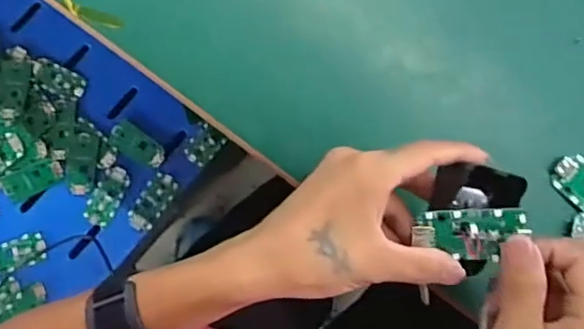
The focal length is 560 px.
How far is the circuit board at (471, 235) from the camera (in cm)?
32.2
